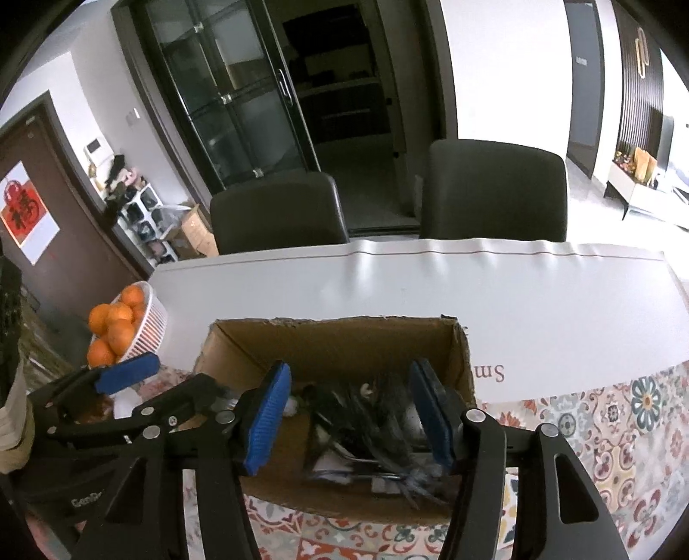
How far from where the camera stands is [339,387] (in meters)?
0.316

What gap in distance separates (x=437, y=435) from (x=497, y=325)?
31.5 centimetres

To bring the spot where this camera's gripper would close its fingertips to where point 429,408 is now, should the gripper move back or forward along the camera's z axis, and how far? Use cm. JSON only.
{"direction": "back", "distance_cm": 4.2}

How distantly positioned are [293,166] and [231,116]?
18.88 inches

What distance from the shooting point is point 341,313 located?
409mm

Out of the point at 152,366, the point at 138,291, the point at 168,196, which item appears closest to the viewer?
the point at 152,366

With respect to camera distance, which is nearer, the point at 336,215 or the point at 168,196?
the point at 336,215

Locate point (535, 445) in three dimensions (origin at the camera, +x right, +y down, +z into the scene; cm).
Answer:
(5.9, 4.7, 5.8)

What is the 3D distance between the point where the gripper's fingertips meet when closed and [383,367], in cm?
14.3

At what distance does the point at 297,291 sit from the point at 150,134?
158.0 cm

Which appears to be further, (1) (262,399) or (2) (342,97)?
(2) (342,97)

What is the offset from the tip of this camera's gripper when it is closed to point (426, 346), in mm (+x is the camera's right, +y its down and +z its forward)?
(66, 6, 89)

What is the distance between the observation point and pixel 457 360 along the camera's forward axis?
193mm

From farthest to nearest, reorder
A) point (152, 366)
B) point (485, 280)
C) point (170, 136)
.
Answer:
point (170, 136) → point (485, 280) → point (152, 366)

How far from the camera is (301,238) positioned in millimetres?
560

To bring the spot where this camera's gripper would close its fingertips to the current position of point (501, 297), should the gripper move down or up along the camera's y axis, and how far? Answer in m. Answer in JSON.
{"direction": "up", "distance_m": 0.036}

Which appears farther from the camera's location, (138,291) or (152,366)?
(138,291)

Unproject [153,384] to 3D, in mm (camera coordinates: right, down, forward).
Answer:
(-325, 146, 335)

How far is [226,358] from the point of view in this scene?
0.255 meters

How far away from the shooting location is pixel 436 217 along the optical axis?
0.597 meters

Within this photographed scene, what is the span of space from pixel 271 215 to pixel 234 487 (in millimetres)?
573

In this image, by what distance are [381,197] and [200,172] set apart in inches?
50.29

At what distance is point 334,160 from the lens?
2454mm

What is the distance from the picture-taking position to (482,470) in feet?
0.169

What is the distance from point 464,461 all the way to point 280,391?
0.241ft

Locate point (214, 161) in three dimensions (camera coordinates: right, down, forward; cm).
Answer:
(-83.4, -83.8, 134.3)

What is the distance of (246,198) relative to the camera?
0.554 meters
